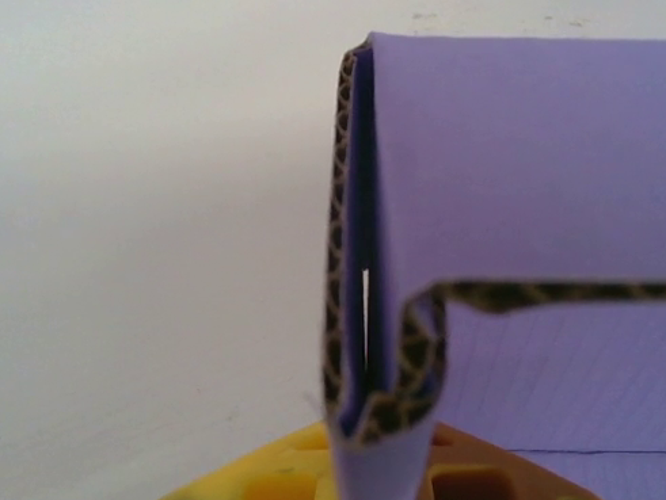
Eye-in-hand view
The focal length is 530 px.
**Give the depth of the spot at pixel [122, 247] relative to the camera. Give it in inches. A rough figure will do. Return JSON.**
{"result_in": 10}

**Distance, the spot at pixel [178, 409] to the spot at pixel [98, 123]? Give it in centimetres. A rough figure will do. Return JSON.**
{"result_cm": 16}

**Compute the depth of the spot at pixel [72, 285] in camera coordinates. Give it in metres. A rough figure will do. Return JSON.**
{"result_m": 0.23}

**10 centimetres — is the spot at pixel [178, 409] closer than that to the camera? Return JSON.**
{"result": false}

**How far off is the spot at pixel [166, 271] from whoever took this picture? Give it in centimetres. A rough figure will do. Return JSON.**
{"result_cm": 25}

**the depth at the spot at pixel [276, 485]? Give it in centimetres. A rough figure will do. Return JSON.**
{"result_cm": 7}

